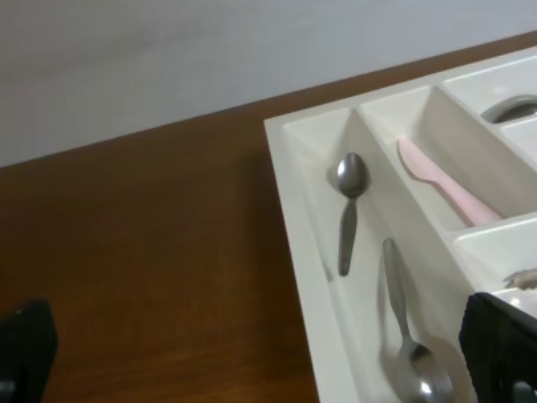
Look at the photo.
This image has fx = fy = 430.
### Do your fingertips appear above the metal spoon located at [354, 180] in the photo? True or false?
False.

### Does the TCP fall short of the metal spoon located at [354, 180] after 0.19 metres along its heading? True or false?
True.

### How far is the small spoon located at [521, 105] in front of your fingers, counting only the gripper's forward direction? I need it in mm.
324 millimetres ahead.

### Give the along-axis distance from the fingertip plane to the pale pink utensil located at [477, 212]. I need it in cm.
About 20 centimetres.

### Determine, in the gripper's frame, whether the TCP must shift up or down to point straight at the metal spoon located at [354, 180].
In the end effector's frame, the vertical direction toward the metal spoon located at [354, 180] is down.

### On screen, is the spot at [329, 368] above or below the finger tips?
In the photo, the spot at [329, 368] is below the finger tips.

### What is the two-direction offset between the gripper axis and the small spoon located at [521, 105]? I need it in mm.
Aligning the claw with the small spoon located at [521, 105] in the tool frame takes 250 millimetres right and 57 millimetres down.

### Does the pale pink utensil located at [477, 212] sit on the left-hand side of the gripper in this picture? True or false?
False.

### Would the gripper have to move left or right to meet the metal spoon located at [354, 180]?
My answer: right.

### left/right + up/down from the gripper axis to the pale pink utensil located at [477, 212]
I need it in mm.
Move the gripper 161 millimetres right and 99 millimetres down.

